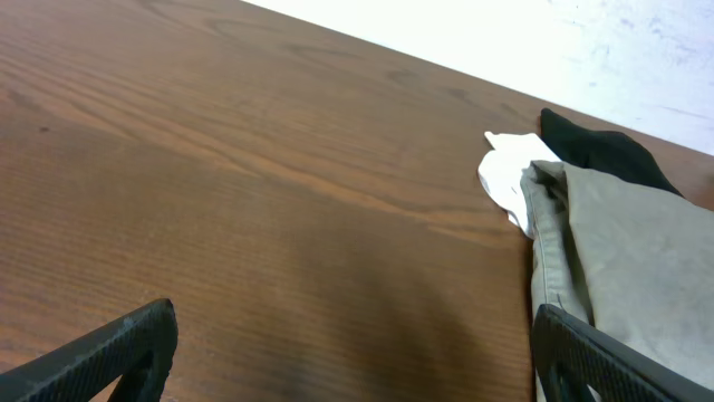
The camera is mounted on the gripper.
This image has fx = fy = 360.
Euclidean distance to the white garment at (x=519, y=149) from fingertips (millimeters) = 373
the grey-beige garment at (x=623, y=243) forward offset from the fingertips along the tool axis (millimeters) = 145
the grey-beige garment at (x=623, y=243) left or right of hand = right
